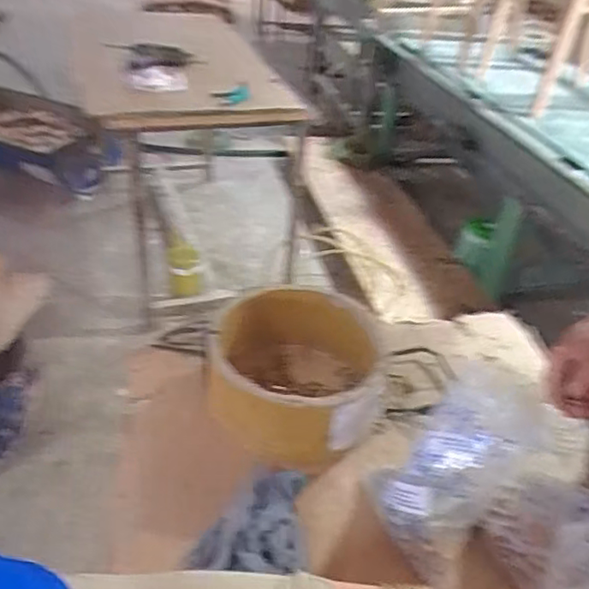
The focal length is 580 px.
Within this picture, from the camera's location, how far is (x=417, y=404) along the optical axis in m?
0.770

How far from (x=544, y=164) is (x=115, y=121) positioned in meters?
1.577

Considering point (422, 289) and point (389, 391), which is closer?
point (389, 391)

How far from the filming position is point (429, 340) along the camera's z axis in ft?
3.079

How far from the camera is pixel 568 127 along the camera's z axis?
2630 millimetres

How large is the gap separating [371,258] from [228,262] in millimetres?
635

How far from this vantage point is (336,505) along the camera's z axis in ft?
2.178

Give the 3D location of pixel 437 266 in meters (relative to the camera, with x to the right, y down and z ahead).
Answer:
(0.660, -0.128, 2.691)

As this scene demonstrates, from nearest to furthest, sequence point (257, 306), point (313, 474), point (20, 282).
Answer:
point (313, 474)
point (257, 306)
point (20, 282)

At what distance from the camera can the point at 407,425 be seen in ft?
2.499

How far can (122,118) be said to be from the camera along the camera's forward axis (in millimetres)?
1637

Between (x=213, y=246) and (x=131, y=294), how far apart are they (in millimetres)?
425

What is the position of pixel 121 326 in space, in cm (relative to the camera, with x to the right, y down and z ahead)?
(-64.3, 11.9, 216.9)

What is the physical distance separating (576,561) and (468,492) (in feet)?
0.391

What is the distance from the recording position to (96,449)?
5.536ft

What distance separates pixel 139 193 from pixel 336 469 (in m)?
2.404

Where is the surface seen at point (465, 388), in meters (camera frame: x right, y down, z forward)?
(0.182, 0.100, 0.622)

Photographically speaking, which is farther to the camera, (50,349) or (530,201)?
(530,201)

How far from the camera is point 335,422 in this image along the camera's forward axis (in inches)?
26.02

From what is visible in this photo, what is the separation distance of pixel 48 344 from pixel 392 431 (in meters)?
1.581

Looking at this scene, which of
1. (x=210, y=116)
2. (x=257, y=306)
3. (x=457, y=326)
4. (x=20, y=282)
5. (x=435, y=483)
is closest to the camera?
(x=435, y=483)

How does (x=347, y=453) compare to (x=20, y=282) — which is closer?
(x=347, y=453)

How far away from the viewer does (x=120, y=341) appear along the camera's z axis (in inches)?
79.37
